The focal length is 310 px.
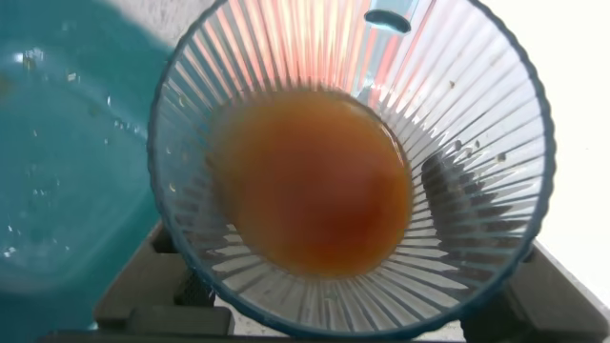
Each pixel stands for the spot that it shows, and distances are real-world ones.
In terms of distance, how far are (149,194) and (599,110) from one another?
1.862 ft

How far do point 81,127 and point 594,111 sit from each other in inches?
23.77

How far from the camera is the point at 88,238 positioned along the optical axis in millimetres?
222

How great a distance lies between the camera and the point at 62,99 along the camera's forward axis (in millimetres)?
234

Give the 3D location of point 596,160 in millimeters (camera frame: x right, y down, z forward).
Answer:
(413, -20, 431)

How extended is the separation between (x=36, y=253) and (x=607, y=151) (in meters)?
0.649

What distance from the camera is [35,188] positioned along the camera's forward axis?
0.216 metres

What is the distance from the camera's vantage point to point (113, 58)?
0.790 feet

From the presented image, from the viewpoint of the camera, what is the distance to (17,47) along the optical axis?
22.3cm

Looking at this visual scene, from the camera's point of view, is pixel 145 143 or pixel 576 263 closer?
pixel 145 143

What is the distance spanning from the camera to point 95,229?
22.6 cm

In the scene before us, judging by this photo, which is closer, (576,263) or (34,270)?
(34,270)

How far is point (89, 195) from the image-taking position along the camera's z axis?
0.230 m

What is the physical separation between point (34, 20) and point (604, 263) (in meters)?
0.735

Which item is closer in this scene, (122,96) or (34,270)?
(34,270)

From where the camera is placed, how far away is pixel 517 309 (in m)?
0.068

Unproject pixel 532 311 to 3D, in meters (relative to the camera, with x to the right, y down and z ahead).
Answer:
(0.050, 0.030, 0.067)
